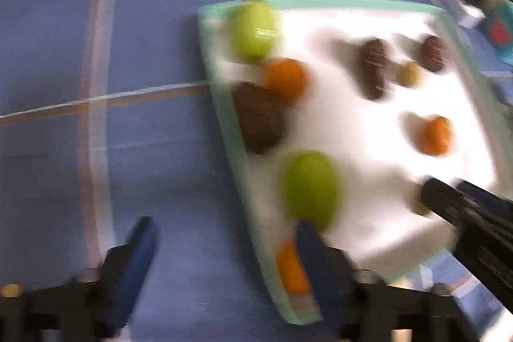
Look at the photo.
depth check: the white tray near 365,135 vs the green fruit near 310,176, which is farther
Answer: the white tray
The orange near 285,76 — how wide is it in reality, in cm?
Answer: 3.0 cm
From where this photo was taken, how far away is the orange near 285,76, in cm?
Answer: 17.0 cm
